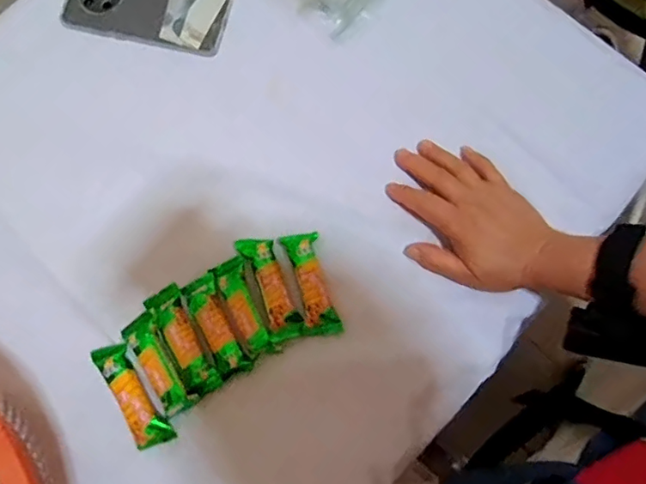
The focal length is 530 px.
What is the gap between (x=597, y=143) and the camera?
512 mm

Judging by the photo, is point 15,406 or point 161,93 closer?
point 15,406

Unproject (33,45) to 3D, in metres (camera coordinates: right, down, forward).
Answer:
(-0.282, -0.192, 0.512)

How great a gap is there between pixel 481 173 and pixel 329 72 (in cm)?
18.1

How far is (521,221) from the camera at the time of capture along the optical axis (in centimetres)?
44.3

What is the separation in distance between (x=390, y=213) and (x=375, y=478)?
228mm

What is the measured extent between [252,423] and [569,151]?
1.270ft

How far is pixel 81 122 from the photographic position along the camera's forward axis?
1.665 feet

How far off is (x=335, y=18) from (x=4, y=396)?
0.458m

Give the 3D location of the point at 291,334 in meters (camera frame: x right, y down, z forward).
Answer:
(-0.026, 0.078, 0.444)

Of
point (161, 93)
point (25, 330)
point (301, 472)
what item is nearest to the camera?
point (301, 472)

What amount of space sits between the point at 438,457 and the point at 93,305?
0.584 metres

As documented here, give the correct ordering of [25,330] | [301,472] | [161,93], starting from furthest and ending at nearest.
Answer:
[161,93]
[25,330]
[301,472]

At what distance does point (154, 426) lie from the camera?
1.391ft

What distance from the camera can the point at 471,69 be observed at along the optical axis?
0.525 metres

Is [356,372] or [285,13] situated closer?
[356,372]

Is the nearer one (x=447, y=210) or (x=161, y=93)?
(x=447, y=210)

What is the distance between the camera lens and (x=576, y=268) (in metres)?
0.412

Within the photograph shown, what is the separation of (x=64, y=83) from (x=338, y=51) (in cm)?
26.8

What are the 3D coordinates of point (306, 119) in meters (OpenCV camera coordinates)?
(-0.017, -0.121, 0.520)

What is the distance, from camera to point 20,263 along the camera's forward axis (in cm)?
46.9

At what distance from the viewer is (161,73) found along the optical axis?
0.519 meters

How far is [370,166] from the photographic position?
505mm
